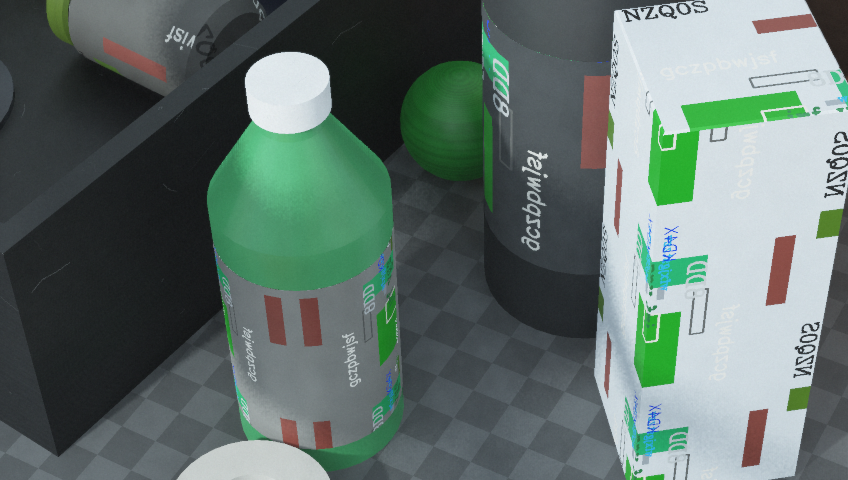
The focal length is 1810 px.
How far from the camera would you say the spot at 423,227 is? Roughly is fine. Tell me briefly.
=> I'd say 85 cm.
Say the depth of the bottle at 308,271. Roughly is fine. Tell me briefly.
=> Somewhere near 66 cm.
How far from the camera would you say the spot at 709,420 is? Roughly is fine. Tell me briefly.
=> Somewhere near 70 cm.
If I'm looking through this camera, how far away is the spot at 412,95? Roughly is fine. Tell me briefly.
=> Its depth is about 84 cm.
Given the spot at 756,21 and the spot at 190,443, return the one closer to the camera. Tell me briefly.
=> The spot at 756,21 is closest.
